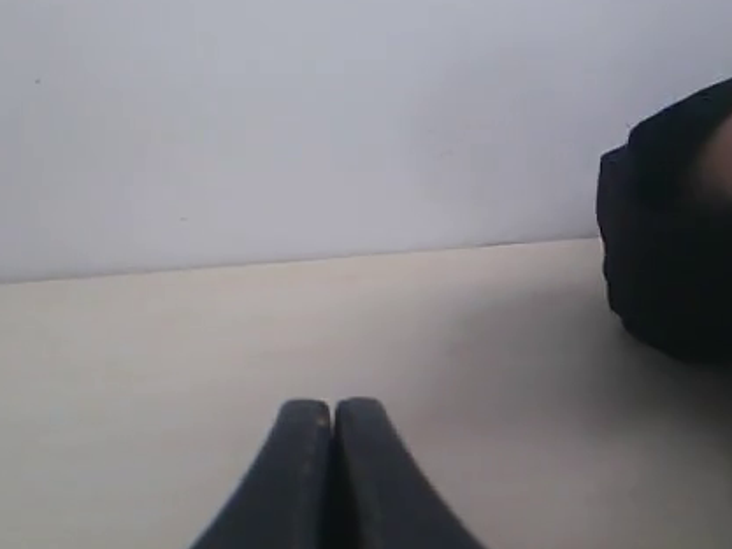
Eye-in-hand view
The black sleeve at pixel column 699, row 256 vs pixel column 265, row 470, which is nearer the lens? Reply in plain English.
Pixel column 265, row 470 is closer.
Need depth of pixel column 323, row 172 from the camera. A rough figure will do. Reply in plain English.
It's about 68 centimeters away.
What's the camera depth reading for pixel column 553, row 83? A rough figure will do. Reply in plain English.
65 centimeters.
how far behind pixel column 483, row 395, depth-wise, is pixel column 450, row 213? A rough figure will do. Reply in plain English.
Approximately 17 centimeters.
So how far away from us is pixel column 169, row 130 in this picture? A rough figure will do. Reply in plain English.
Its depth is about 65 centimeters.
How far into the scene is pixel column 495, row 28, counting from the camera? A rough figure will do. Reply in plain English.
63 centimeters from the camera.
